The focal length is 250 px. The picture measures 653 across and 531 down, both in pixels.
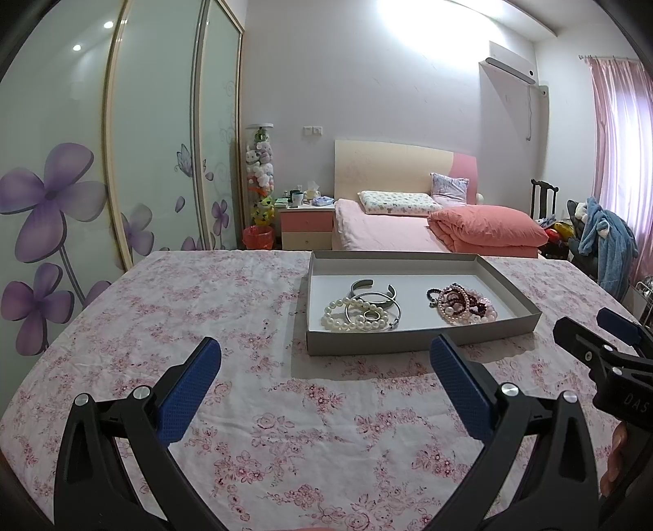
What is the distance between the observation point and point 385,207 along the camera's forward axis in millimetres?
1874

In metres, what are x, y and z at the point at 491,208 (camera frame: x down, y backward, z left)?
(-0.355, -1.303, -1.034)

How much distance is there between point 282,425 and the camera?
180 millimetres

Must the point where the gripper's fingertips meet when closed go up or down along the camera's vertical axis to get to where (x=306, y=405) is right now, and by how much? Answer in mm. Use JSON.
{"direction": "down", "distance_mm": 91}

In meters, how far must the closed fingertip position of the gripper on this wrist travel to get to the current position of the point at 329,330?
0.170

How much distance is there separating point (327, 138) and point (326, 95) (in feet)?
1.401

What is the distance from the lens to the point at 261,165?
6.547ft

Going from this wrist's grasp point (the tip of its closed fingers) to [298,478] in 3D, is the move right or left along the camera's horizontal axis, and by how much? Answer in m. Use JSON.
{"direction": "left", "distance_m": 0.020}

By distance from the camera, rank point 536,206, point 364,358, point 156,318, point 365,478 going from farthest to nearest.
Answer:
point 536,206 → point 156,318 → point 364,358 → point 365,478

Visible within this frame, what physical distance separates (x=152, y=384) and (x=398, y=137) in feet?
8.109

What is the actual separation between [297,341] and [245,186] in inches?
84.28

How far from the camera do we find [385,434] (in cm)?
17.2

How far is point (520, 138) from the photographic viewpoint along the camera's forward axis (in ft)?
6.642

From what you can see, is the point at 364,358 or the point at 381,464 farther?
the point at 364,358

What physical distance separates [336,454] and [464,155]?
2.708 m

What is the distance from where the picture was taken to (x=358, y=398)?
0.687ft

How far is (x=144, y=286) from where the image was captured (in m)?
0.369

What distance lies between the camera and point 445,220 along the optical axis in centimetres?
144.9

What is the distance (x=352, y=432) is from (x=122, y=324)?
0.337 meters

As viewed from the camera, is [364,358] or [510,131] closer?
[364,358]

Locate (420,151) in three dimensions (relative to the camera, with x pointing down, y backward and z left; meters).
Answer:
(-1.080, -2.101, -0.895)

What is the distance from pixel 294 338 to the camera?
28.4 centimetres

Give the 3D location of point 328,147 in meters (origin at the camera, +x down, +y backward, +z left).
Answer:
(-1.079, -2.132, -0.026)

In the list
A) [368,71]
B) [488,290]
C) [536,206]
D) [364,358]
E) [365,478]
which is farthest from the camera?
[536,206]

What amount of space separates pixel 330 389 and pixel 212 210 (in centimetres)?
168.6

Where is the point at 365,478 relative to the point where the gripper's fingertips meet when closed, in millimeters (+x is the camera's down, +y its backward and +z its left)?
(124, -6, -30)

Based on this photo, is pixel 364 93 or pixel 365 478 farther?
pixel 364 93
